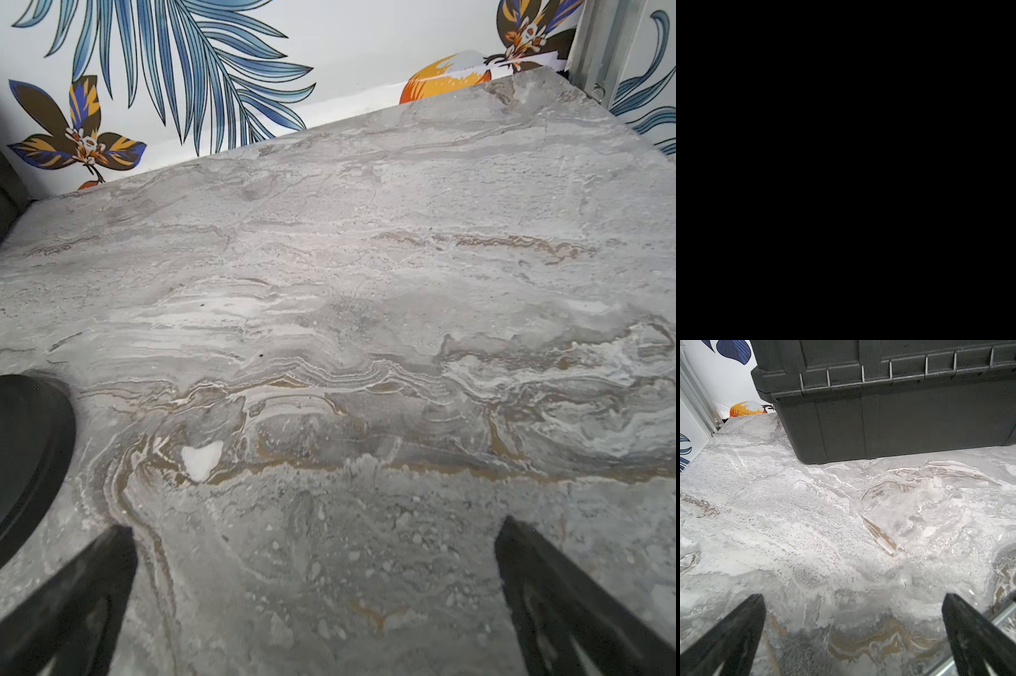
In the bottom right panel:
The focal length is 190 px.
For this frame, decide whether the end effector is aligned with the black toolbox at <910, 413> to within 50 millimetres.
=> no
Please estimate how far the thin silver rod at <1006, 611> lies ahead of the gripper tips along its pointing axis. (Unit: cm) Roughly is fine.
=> The thin silver rod at <1006, 611>: 2 centimetres.
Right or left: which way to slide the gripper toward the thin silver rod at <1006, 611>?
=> Right, that's it.
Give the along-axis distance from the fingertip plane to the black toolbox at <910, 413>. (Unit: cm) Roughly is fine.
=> Around 15 centimetres forward.
